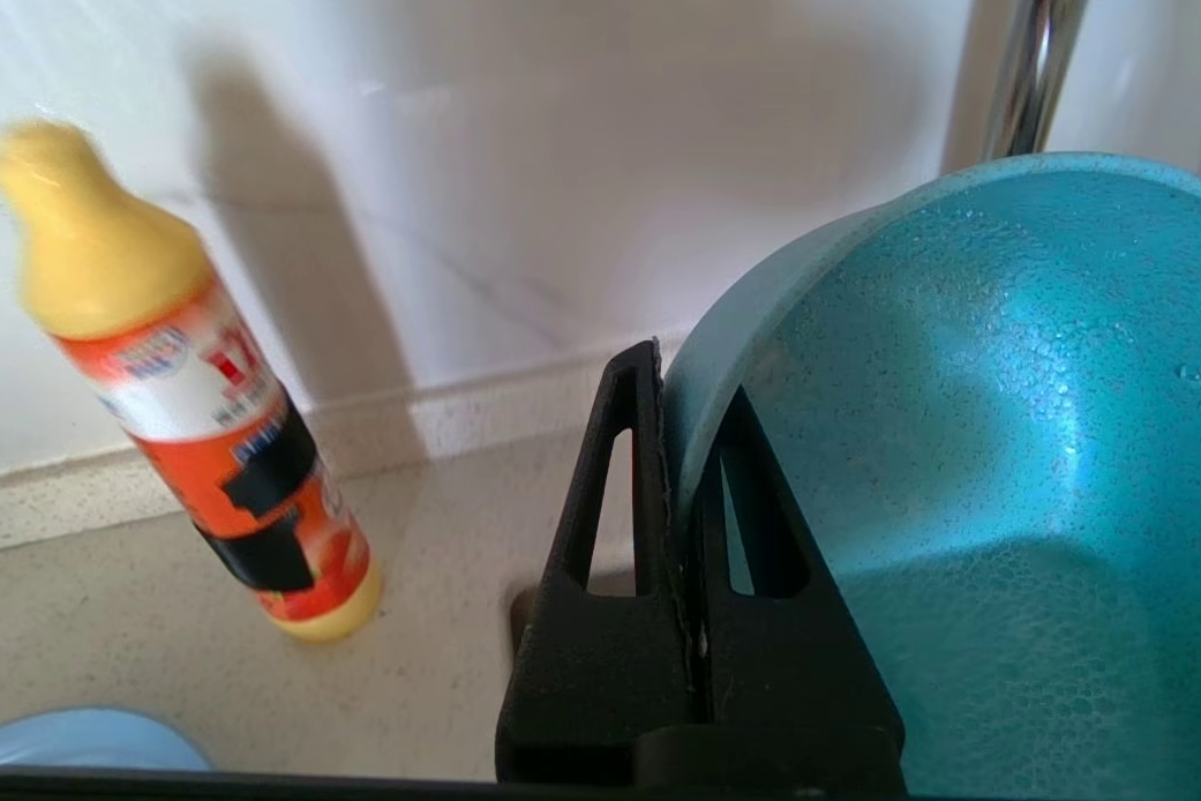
Input: How big is the orange detergent bottle along its longest side (centimetres)? Reply in plain English.
Output: Tip to tip, the orange detergent bottle measures about 23.6 cm.
Input: Looking at the picture, what's the actual width of the orange detergent bottle (centimetres)? Reply in plain English.
Output: From the image, the width of the orange detergent bottle is estimated at 5.4 cm.
Input: Straight-line distance, the teal bowl to the orange detergent bottle (centimetres)? Reply in plain English.
Output: The orange detergent bottle lies at a distance from the teal bowl of about 25.0 cm.
Input: Depth estimate for the teal bowl, please. In centimetres, please. Reply in plain English.
Output: In camera coordinates, the teal bowl has a depth of 17.5 cm.
Input: Tell me the distance between the camera and the orange detergent bottle. In centimetres, please. Reply in plain English.
Output: The photo places the orange detergent bottle at a depth of 25.8 cm.
